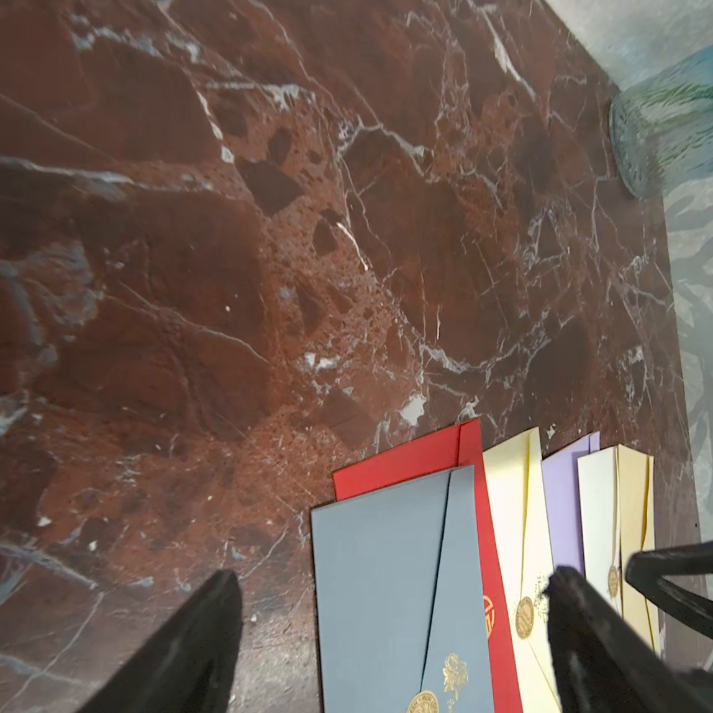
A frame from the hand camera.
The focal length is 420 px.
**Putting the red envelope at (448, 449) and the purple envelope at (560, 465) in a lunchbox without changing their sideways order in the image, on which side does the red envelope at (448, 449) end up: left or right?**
Left

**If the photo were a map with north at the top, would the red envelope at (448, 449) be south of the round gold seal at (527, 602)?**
No

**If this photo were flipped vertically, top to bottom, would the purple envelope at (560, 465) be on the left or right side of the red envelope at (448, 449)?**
Right

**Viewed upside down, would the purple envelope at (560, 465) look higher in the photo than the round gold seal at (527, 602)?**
No

